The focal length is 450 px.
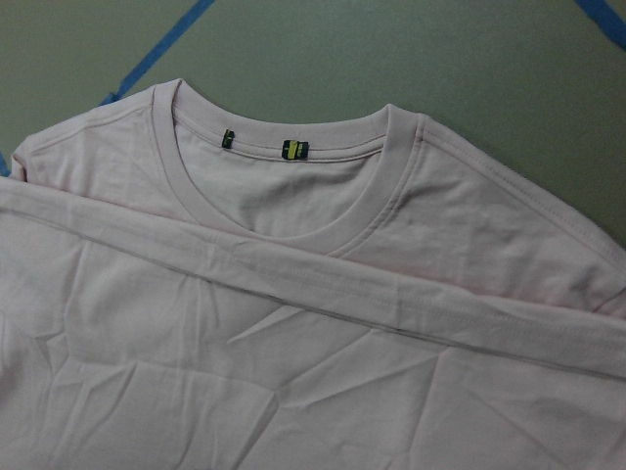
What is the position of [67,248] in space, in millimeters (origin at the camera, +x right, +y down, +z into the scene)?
(-193, 11, 355)

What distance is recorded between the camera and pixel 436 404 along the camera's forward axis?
10.09 inches

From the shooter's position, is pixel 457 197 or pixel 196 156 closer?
pixel 457 197

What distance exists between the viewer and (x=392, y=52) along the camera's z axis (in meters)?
0.269

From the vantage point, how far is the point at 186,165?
0.318 metres

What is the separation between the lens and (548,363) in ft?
0.782

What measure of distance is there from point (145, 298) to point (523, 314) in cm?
25.0

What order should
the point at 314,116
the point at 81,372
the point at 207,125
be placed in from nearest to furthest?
the point at 314,116 → the point at 207,125 → the point at 81,372

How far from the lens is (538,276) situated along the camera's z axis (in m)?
0.241

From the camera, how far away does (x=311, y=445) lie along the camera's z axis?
28.3 centimetres

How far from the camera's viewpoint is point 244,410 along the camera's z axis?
0.300 metres

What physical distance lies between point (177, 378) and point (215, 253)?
0.094m

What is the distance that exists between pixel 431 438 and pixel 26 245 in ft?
1.117

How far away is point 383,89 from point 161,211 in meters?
0.175

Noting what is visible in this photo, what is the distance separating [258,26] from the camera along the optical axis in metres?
0.299

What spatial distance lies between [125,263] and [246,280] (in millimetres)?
101

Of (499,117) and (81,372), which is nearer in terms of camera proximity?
(499,117)

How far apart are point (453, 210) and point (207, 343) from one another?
7.23 inches

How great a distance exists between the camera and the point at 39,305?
0.365m

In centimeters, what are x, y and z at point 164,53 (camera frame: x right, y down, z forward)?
(-10.7, -12.9, 32.5)

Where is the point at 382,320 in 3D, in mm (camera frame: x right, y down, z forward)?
(41, 51, 268)

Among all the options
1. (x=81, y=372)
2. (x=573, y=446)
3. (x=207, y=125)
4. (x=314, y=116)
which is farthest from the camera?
(x=81, y=372)

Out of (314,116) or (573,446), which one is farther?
(314,116)
